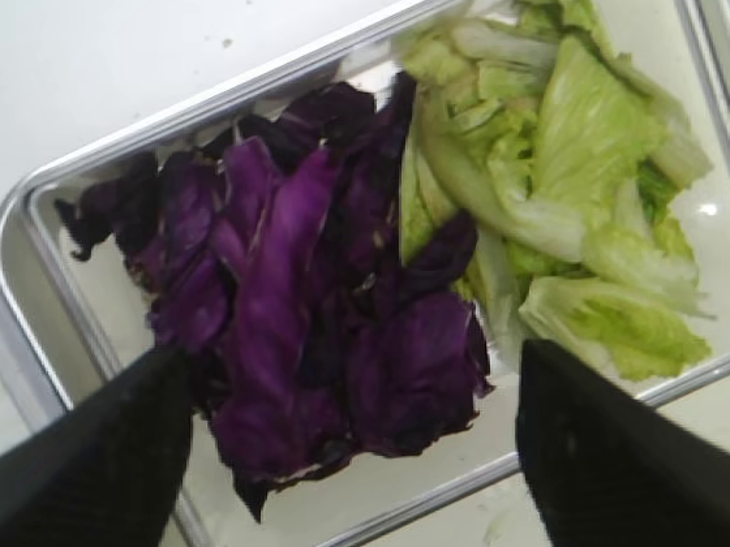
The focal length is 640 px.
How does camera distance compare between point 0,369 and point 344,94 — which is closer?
point 344,94

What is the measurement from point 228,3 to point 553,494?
0.176 m

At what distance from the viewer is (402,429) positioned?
20.4 centimetres

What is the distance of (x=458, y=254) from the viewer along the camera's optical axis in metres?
0.207

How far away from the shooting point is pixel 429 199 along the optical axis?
20.5 centimetres

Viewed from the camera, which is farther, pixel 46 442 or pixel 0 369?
pixel 0 369

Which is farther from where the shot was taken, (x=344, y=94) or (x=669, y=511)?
(x=344, y=94)

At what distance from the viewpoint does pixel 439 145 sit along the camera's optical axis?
7.63 inches

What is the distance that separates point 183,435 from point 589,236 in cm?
13.9

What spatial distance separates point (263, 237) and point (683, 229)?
0.503 feet

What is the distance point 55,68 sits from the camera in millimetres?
205

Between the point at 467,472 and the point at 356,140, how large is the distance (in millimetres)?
132

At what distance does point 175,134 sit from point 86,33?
54mm

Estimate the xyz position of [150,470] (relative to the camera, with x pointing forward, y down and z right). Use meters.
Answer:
(0.101, 0.031, -0.033)

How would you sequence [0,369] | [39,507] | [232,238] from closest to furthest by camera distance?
[39,507] → [232,238] → [0,369]

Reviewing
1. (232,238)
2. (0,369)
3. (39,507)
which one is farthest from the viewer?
(0,369)

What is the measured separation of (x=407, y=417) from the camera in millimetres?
204

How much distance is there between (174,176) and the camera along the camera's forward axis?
0.190m

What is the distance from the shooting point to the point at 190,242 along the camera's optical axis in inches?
7.46

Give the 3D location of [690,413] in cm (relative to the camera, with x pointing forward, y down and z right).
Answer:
(25.2, 5.3, 12.4)

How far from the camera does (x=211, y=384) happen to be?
202mm

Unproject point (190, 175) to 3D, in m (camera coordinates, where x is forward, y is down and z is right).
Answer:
(0.189, -0.029, -0.052)
